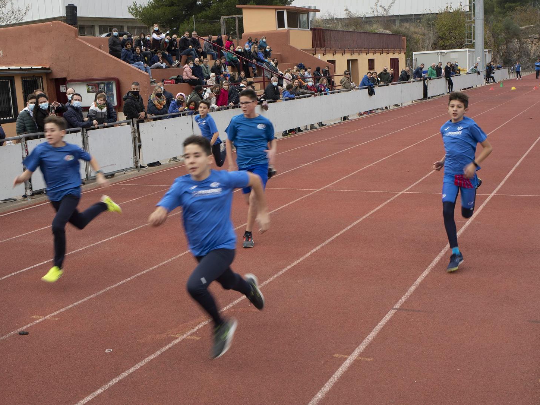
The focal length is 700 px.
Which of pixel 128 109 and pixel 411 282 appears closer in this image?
pixel 411 282

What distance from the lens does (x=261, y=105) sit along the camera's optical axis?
18802 mm

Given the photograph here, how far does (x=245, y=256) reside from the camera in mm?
8812

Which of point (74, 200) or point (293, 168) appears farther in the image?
point (293, 168)

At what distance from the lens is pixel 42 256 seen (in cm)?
939

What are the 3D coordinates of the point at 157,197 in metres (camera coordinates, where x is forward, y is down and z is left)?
(13.32, -0.09, 2.16)

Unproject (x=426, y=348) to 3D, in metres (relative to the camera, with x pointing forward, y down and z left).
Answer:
(5.80, 1.21, -1.30)

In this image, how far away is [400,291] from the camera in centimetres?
727

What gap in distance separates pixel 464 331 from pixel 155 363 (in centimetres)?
269

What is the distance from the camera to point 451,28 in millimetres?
68224

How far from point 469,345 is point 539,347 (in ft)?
1.84

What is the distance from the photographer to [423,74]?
1638 inches

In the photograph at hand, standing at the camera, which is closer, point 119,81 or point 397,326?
point 397,326

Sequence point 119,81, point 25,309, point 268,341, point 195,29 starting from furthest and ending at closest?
point 195,29
point 119,81
point 25,309
point 268,341

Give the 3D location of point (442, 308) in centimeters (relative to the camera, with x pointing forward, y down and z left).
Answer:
(673, 102, -166)

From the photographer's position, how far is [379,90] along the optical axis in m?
31.8

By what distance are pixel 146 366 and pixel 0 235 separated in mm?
6088

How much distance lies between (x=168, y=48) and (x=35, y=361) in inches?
935

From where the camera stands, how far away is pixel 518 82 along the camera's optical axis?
2145 inches

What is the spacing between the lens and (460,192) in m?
8.85

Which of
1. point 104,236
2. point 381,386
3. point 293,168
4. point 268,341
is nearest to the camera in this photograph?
point 381,386

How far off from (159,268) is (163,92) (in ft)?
34.7

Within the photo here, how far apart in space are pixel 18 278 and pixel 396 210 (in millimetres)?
5907
